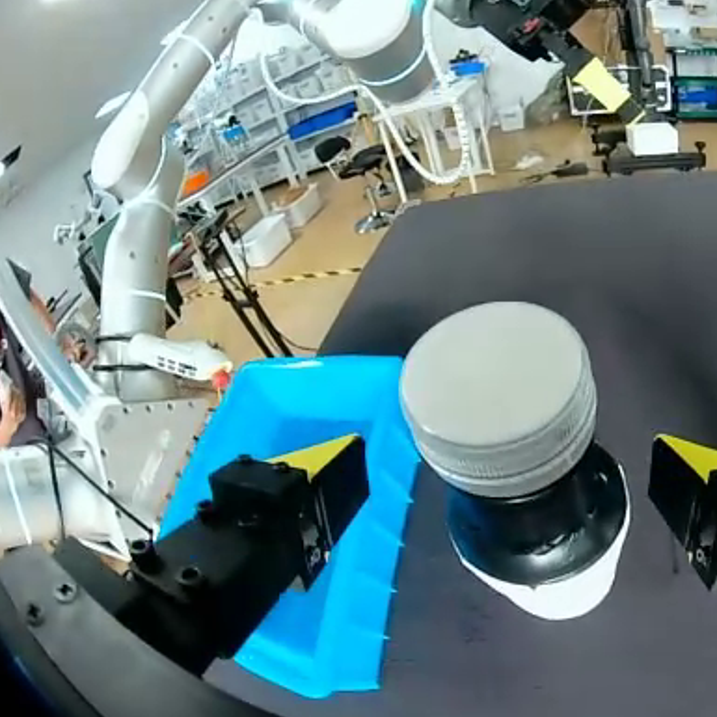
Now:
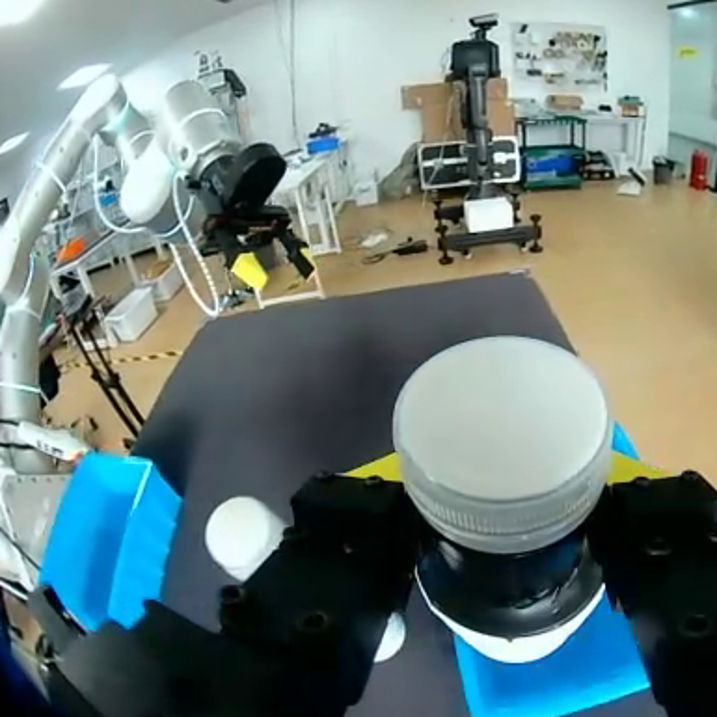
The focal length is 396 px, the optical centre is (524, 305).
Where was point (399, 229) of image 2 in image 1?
[554, 153]
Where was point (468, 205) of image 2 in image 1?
[631, 129]
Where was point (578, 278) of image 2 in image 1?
out of view
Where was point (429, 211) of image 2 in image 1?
[585, 135]
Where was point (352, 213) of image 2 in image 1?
[499, 138]
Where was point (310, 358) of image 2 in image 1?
[584, 234]
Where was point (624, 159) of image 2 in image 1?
out of view
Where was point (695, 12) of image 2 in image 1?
out of view
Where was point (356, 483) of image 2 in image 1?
on the gripper
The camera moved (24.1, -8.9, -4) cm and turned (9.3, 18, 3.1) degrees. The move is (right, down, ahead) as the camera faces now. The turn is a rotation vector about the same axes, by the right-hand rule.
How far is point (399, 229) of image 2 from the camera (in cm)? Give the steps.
In image 1: (554, 153)
Lens distortion: too large to triangulate
Depth by eye ≈ 304.1 cm
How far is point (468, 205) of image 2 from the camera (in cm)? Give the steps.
In image 1: (631, 129)
Lens distortion: too large to triangulate
Depth by eye ≈ 247.3 cm
